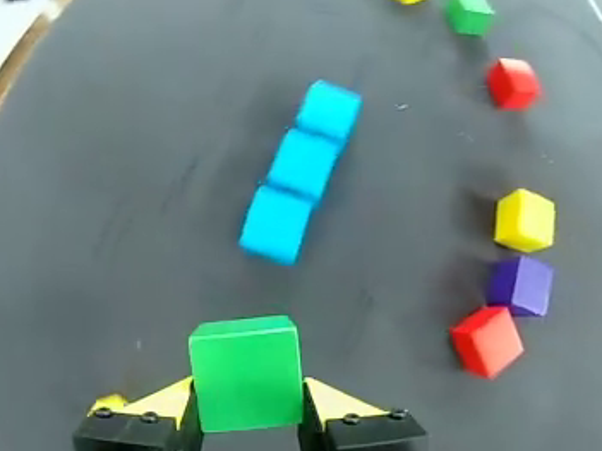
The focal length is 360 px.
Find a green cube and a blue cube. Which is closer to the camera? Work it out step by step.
Green cube: at (246, 359), depth ≈ 10.0 cm
Blue cube: at (276, 220), depth ≈ 18.8 cm
Comparison: 10.0 < 18.8
Closer to the camera: green cube
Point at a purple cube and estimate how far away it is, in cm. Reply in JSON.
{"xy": [520, 285], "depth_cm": 16.6}
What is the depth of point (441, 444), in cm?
18.2
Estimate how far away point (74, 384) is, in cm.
21.1
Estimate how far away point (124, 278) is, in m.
0.221
